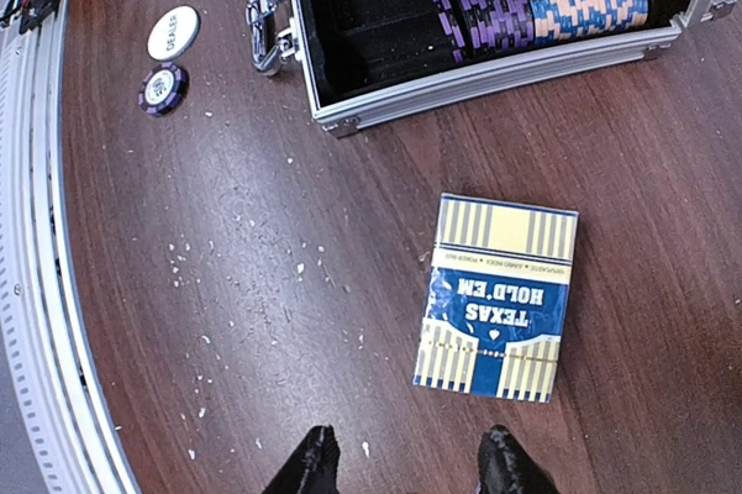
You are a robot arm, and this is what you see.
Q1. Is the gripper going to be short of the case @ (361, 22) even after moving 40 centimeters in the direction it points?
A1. nope

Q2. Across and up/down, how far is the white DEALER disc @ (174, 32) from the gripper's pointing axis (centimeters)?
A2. 17.3 centimeters left and 11.2 centimeters up

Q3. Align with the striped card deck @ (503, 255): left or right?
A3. right

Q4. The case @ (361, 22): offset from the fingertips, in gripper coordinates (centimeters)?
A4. 2.7 centimeters left, 10.3 centimeters up and 20.0 centimeters forward

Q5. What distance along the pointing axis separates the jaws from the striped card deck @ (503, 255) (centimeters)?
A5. 10.2 centimeters

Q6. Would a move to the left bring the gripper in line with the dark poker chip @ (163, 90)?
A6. yep

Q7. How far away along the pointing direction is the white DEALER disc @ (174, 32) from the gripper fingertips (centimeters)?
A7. 23.4 centimeters

